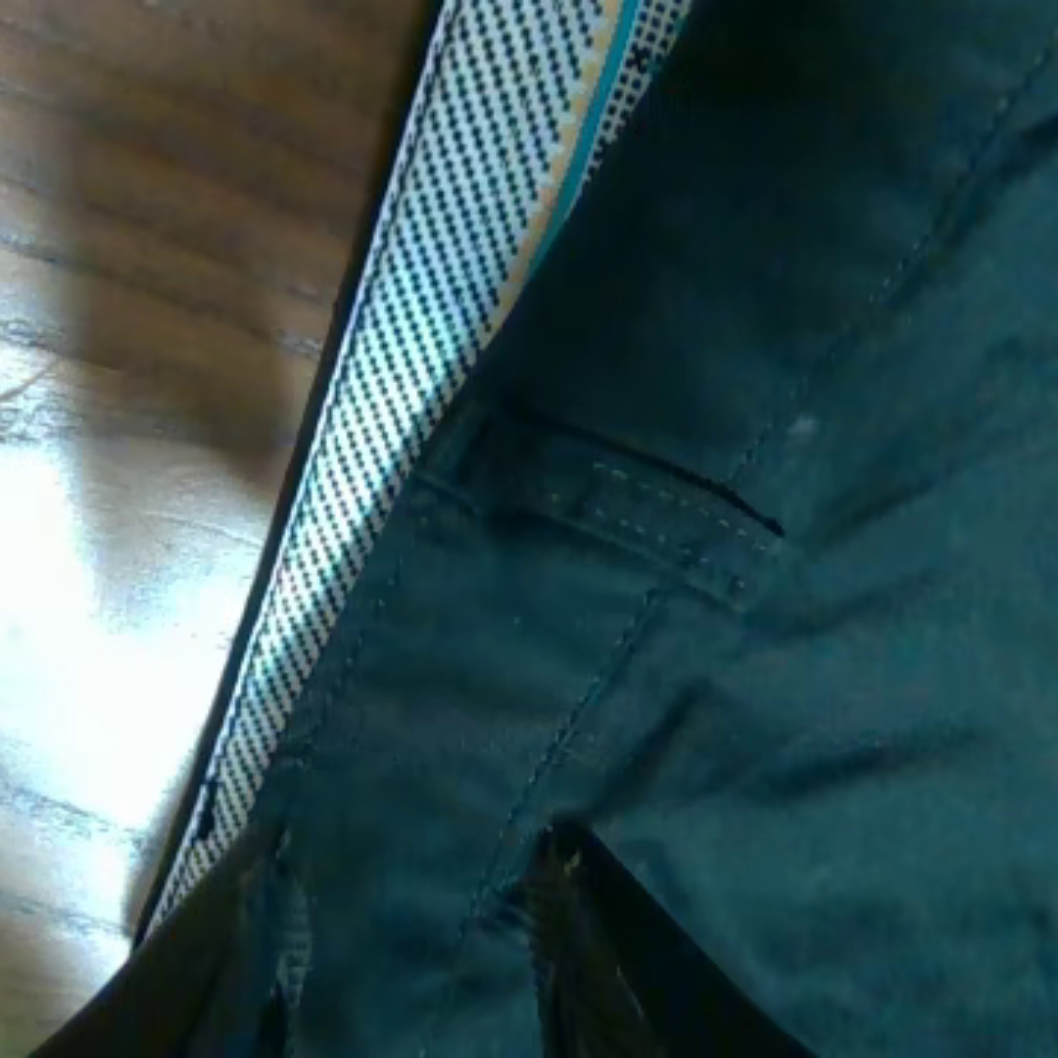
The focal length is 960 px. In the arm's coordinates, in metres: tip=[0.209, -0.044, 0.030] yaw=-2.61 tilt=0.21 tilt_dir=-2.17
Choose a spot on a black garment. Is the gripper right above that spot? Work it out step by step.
Black garment: at (853, 603)
Spot straight below the gripper: (356, 660)
Offset right in the picture ≈ 0.074 m
Offset up in the picture ≈ 0.005 m
Picture right, in the arm's axes = (cos(yaw), sin(yaw)) = (cos(-2.61), sin(-2.61)) = (-0.862, -0.507)
Picture up, in the arm's axes = (-sin(yaw), cos(yaw)) = (0.507, -0.862)
Move = offset right × picture right + offset up × picture up = 0.074 × (-0.862, -0.507) + 0.005 × (0.507, -0.862) = (-0.061, -0.042) m
Target = tip + move = (0.209, -0.044) + (-0.061, -0.042) = (0.148, -0.086) m
Length of the move = √((-0.061)² + (-0.042)²) = 0.074 m
Lined up (within 0.02 m)? 0.074 ≥ 0.02, so no
